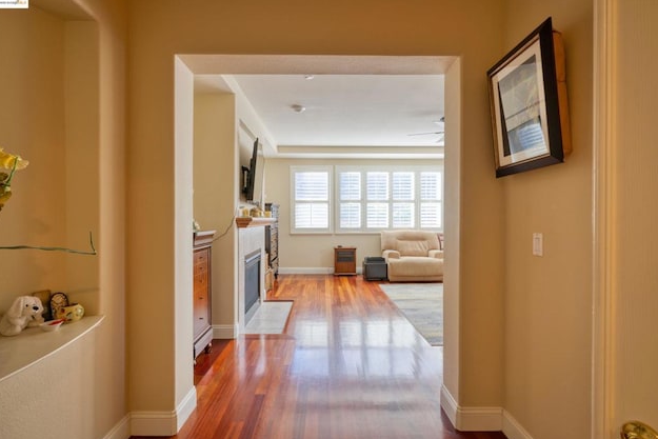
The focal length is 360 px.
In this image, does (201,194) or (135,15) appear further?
(201,194)

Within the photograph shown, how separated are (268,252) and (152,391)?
4633 mm

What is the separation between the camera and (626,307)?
68cm

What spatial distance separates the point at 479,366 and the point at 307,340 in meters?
1.98

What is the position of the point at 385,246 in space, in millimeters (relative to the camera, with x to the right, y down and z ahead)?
(1260, 608, 8038)

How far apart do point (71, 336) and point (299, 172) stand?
274 inches

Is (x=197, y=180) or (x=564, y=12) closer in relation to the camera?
(x=564, y=12)

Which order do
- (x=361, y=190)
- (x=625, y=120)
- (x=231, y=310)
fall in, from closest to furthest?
(x=625, y=120), (x=231, y=310), (x=361, y=190)

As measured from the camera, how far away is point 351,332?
158 inches

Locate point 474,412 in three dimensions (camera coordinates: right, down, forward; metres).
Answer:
(0.86, 1.14, 2.13)

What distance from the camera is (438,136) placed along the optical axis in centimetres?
662

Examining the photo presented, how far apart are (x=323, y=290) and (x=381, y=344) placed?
2.90 m

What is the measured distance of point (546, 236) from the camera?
5.72 feet

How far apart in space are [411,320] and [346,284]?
2558 mm

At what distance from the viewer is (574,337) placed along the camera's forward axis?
1.54 meters

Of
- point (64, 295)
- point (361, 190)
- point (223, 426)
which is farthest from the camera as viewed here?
point (361, 190)

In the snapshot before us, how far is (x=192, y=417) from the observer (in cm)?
228

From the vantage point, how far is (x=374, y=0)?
6.93 ft

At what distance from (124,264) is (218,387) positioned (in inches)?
47.9

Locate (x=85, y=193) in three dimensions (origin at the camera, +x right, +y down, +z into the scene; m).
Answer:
(-1.23, -0.13, 1.84)

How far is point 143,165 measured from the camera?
82.9 inches

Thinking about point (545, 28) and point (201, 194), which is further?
point (201, 194)

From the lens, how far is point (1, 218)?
4.98 feet
